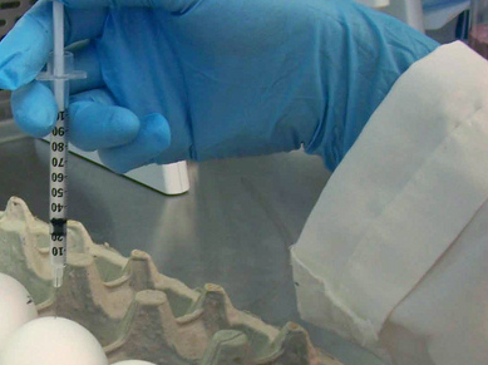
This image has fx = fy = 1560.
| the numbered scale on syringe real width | 0.5 cm |
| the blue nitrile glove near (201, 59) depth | 63.4 cm |
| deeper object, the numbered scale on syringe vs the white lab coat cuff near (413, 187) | the numbered scale on syringe |
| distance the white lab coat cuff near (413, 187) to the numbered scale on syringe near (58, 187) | 16.9 cm |
